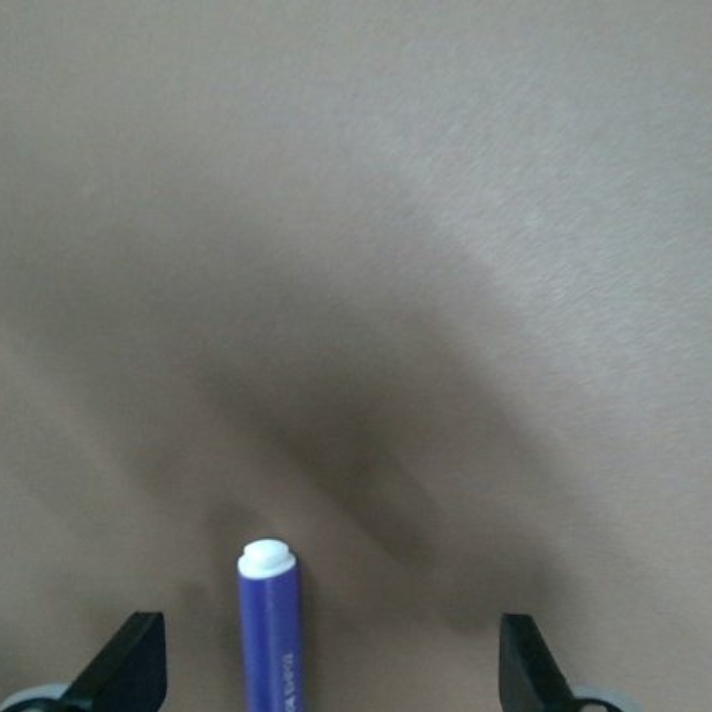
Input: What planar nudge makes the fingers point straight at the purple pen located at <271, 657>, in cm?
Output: left by 1.6 centimetres / down by 0.8 centimetres
